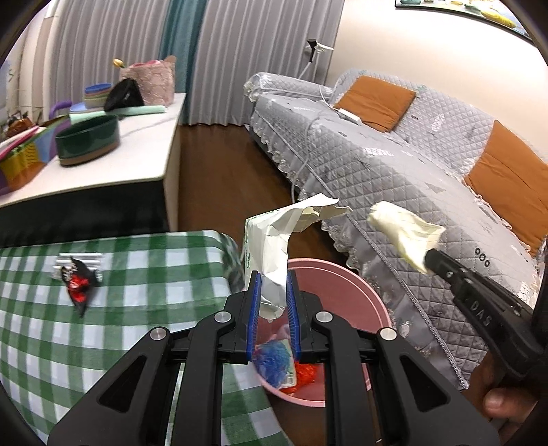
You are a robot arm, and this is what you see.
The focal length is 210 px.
- camera to the green checked tablecloth at pixel 137,308 distance pls
- Around 19.8 cm.
- Please report how much more distance separates the camera from pixel 184,119 than from the torn white paper packet at pixel 271,247.
- Around 162.2 cm.
- Please determine how far apart the pink bin at pixel 346,284 and the white coffee table at pixel 113,161 are.
- Around 46.0 cm.
- Next: the pink bin at pixel 346,284 or the grey quilted sofa at pixel 394,164, which is closer to the camera?
- The pink bin.
